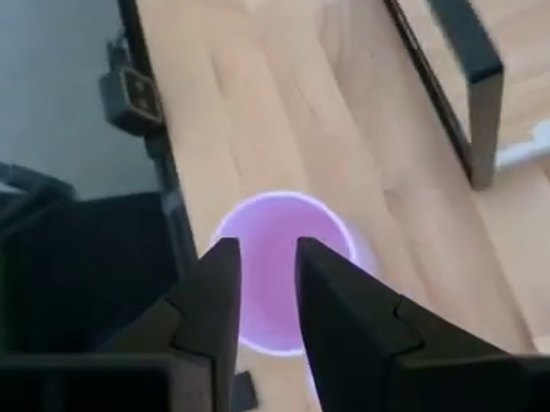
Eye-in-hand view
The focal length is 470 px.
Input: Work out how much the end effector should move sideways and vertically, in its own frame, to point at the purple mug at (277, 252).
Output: right: 0.8 inches, down: 4.3 inches
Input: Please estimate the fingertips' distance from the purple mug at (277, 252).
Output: 8.8 inches
